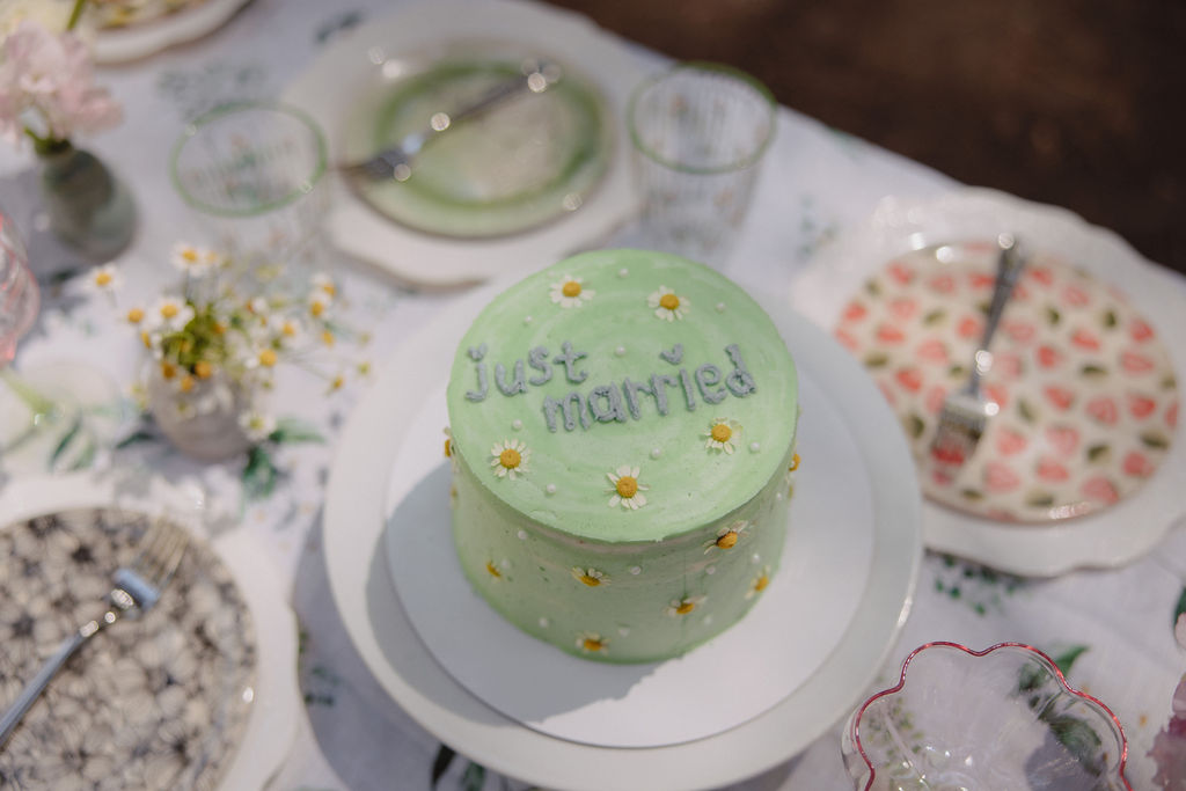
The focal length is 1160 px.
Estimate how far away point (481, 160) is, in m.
0.727
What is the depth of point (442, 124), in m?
0.737
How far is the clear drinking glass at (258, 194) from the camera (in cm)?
70.5
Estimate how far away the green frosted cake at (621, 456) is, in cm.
50.7
